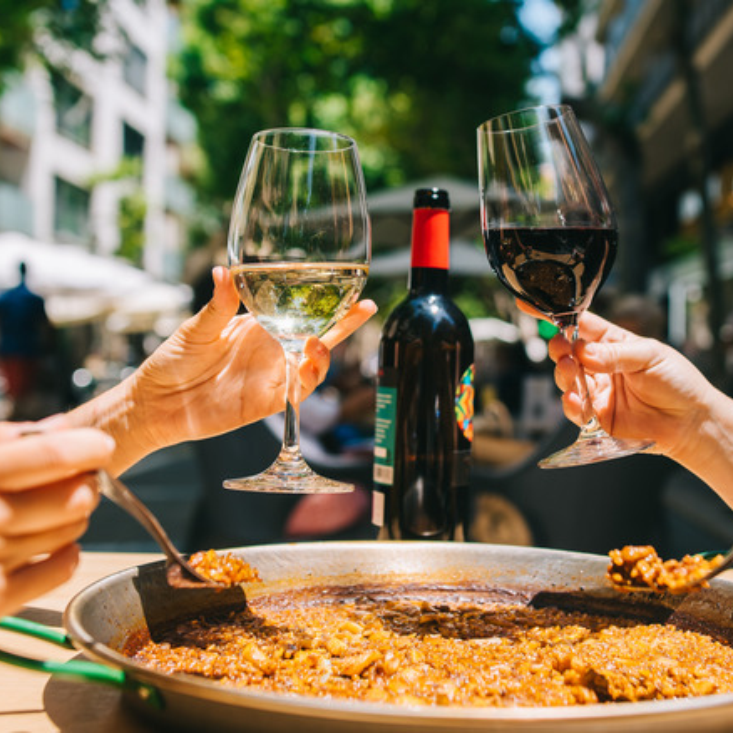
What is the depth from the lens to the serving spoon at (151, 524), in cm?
77.8
